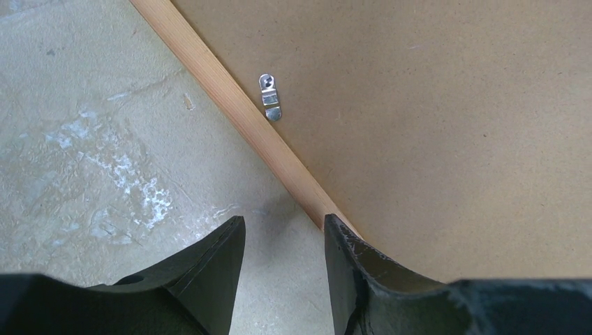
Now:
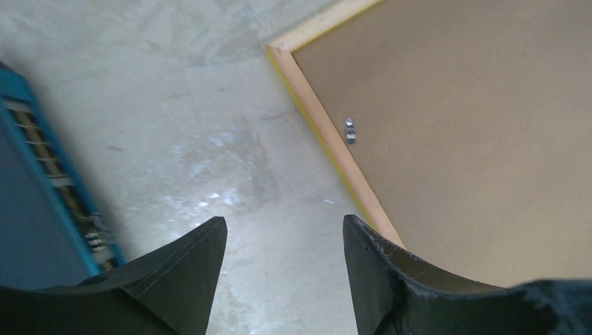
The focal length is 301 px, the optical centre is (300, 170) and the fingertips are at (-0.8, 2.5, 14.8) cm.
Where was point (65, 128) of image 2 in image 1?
out of view
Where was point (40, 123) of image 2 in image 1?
out of view
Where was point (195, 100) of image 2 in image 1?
[5, 74]
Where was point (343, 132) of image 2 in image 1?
[260, 99]
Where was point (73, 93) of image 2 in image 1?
out of view
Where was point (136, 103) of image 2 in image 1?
out of view
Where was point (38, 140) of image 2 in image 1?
out of view
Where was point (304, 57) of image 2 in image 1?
out of view
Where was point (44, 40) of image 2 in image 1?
out of view
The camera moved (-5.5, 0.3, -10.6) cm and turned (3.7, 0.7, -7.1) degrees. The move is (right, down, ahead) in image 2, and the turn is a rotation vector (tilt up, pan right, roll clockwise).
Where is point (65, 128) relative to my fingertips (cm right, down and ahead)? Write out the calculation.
Match in image 1: out of view, so can't triangulate
Estimated depth ≈ 25.1 cm
Right of the camera ≈ -19.8 cm
Down from the camera ≈ -3.6 cm
From the fingertips = (right, down, depth) - fingertips = (-19.8, -3.6, 25.1) - (-0.8, 2.5, 14.8) = (-19.0, -6.1, 10.3) cm
Would the fingertips close on that exact spot? no
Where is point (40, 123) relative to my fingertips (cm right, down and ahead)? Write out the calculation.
Match in image 1: out of view, so can't triangulate
Estimated depth ≈ 24.1 cm
Right of the camera ≈ -21.1 cm
Down from the camera ≈ -3.8 cm
From the fingertips = (right, down, depth) - fingertips = (-21.1, -3.8, 24.1) - (-0.8, 2.5, 14.8) = (-20.3, -6.3, 9.3) cm
Would the fingertips close on that exact spot? no
